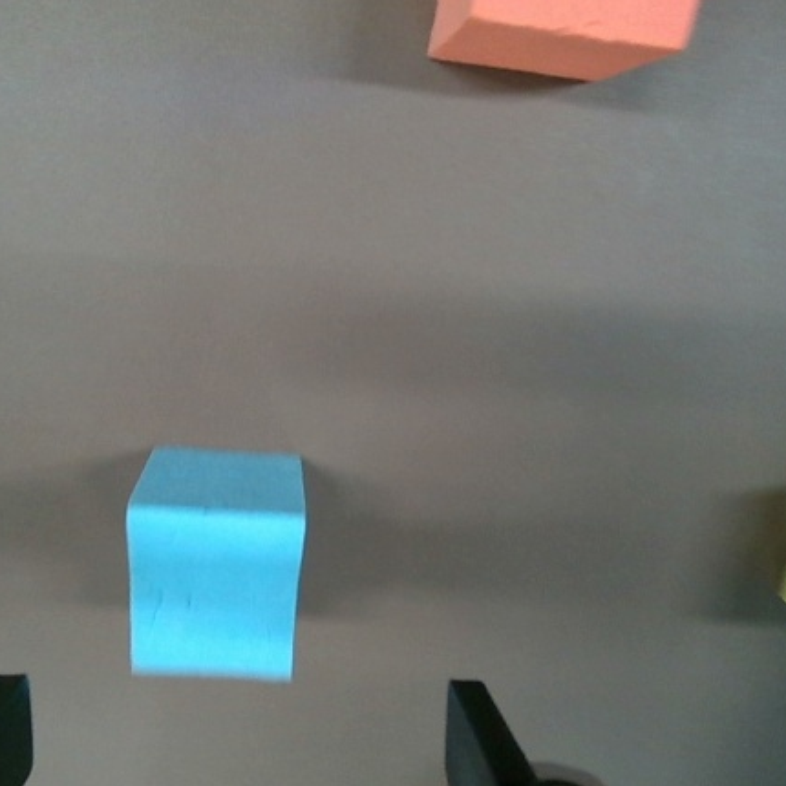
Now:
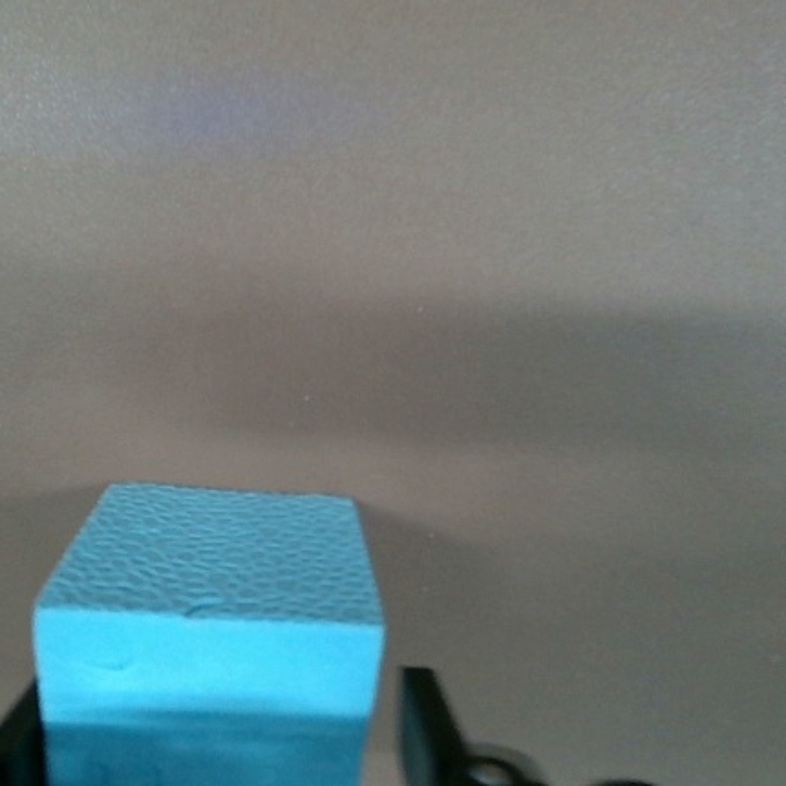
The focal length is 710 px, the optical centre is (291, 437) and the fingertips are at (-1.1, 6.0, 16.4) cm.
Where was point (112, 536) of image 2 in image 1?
[160, 475]
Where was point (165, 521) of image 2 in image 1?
[189, 468]
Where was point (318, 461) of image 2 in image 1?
[280, 432]
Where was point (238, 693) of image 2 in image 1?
[230, 551]
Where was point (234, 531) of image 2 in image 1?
[228, 473]
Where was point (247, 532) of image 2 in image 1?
[235, 474]
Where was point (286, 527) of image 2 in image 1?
[258, 471]
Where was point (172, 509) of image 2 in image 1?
[192, 461]
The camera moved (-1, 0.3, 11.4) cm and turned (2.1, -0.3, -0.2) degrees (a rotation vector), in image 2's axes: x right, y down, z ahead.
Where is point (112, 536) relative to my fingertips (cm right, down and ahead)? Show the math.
Same point in image 1: (160, 475)
Lens distortion: small
Corrected for the turn = (160, 475) rotated by (-2.1, 0.3, 0.2) degrees = (163, 501)
Disparity in x = 163 − 112 = 51 px
Pixels from centre = 163 − 291 = -128 px
Depth = (focal length × move right − pixels from centre × move ahead) ÷ disparity = (710 × (-1) − (-128) × 11.4) ÷ 51 = (-710 − (-1459.2)) ÷ 51 = 749.2 ÷ 51 = 14.7 cm
Right of the camera = (x − centre x) × depth ÷ focal length = (112 − 291) × 14.7 ÷ 710 = -3.7 cm
Down from the camera = (y − centre y) × depth ÷ focal length = (536 − 437) × 14.7 ÷ 710 = 2.0 cm
From the fingertips = (right, down, depth) − fingertips = (-3.7, 2.0, 14.7) − (-1.1, 6.0, 16.4) = (-2.6, -4.0, -1.7) cm
Between the fingers? no
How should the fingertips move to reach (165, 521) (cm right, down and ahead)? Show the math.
Same point in image 1: (189, 468)
Lens distortion: small
Corrected for the turn = (189, 468) rotated by (-2.1, 0.3, 0.2) degrees = (192, 494)
Disparity in x = 192 − 165 = 27 px
Pixels from centre = 192 − 291 = -99 px
Depth = (focal length × move right − pixels from centre × move ahead) ÷ disparity = (710 × (-1) − (-99) × 11.4) ÷ 27 = (-710 − (-1128.6)) ÷ 27 = 418.6 ÷ 27 = 15.5 cm
Right of the camera = (x − centre x) × depth ÷ focal length = (165 − 291) × 15.5 ÷ 710 = -2.8 cm
Down from the camera = (y − centre y) × depth ÷ focal length = (521 − 437) × 15.5 ÷ 710 = 1.8 cm
From the fingertips = (right, down, depth) − fingertips = (-2.8, 1.8, 15.5) − (-1.1, 6.0, 16.4) = (-1.7, -4.2, -0.9) cm
Between the fingers? no
